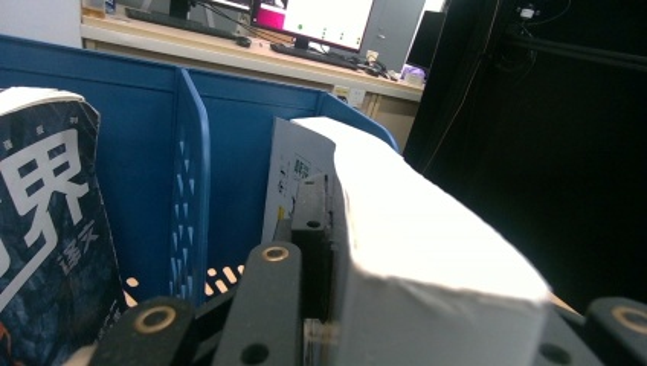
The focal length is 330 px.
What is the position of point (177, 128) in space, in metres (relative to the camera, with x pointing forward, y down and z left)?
(0.166, -0.027, 0.074)

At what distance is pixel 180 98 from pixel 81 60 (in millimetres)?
43

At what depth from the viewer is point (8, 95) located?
11.7cm

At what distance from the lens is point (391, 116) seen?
173.4cm

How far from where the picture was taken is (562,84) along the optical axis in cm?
122.3

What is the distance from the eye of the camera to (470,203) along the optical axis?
63.10 inches

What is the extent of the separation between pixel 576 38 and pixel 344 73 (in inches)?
34.61

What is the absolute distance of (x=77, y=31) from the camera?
3.355 ft

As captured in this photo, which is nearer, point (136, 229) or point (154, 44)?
point (136, 229)

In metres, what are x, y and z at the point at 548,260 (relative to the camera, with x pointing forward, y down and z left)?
(1.288, 0.303, -0.879)

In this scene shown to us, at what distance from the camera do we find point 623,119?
1065mm

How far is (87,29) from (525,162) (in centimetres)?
166.5

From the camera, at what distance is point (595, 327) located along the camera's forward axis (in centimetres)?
6.3

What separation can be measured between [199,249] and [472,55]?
1.504m

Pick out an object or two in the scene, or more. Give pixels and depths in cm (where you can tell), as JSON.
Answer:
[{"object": "dark-covered magazine", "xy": [46, 229], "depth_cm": 12.2}, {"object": "white-edged magazine", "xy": [412, 229]}, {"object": "blue divider", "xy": [189, 183]}]

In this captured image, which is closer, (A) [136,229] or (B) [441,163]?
(A) [136,229]

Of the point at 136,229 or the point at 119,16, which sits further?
the point at 119,16

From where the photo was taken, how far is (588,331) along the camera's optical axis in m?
0.065
